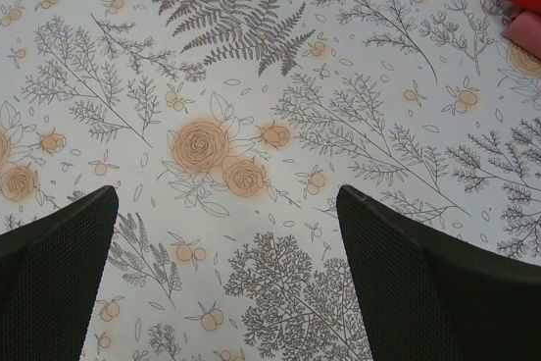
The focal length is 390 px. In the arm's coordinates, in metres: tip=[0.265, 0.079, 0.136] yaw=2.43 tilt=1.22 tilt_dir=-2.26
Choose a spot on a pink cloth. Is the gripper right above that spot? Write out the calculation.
Pink cloth: pixel (524, 30)
Where the gripper would land: (239, 234)
Offset right in the picture ≈ 0.213 m
Offset up in the picture ≈ 0.144 m
Picture right, in the arm's axes = (cos(yaw), sin(yaw)) = (cos(2.43), sin(2.43)) = (-0.757, 0.653)
Picture up, in the arm's axes = (-sin(yaw), cos(yaw)) = (-0.653, -0.757)
Move = offset right × picture right + offset up × picture up = 0.213 × (-0.757, 0.653) + 0.144 × (-0.653, -0.757) = (-0.255, 0.030) m
New position = tip + move = (0.265, 0.079) + (-0.255, 0.030) = (0.010, 0.109) m
Length of the move = √((-0.255)² + 0.030²) = 0.257 m
Lined up (within 0.02 m)? 0.257 ≥ 0.02, so no
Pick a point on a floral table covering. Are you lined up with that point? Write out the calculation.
Floral table covering: pixel (225, 63)
Where the gripper would land: (239, 234)
Offset right in the picture ≈ -0.010 m
Offset up in the picture ≈ 0.134 m
Picture right, in the arm's axes = (cos(yaw), sin(yaw)) = (cos(2.43), sin(2.43)) = (-0.757, 0.653)
Picture up, in the arm's axes = (-sin(yaw), cos(yaw)) = (-0.653, -0.757)
Move = offset right × picture right + offset up × picture up = -0.010 × (-0.757, 0.653) + 0.134 × (-0.653, -0.757) = (-0.080, -0.108) m
New position = tip + move = (0.265, 0.079) + (-0.080, -0.108) = (0.185, -0.029) m
Length of the move = √((-0.080)² + (-0.108)²) = 0.134 m
Lined up (within 0.02 m)? 0.134 ≥ 0.02, so no
